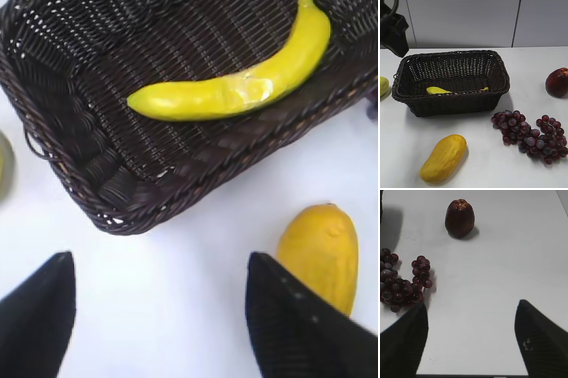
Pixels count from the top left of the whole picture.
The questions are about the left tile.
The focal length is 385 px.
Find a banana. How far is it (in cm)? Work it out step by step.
Location: (238, 83)
Opposite edges: (162, 120), (330, 26)
Apparent span = sqrt((330 - 162)**2 + (120 - 26)**2) = 193 px
Real span ~ 15.7 cm
Depth = focal length * real span / apparent span = 385 * 15.7 / 193 = 31.3 cm
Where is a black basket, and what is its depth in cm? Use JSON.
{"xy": [80, 149], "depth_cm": 31.1}
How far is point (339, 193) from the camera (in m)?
0.351
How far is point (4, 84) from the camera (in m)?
0.296
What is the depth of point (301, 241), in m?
0.315
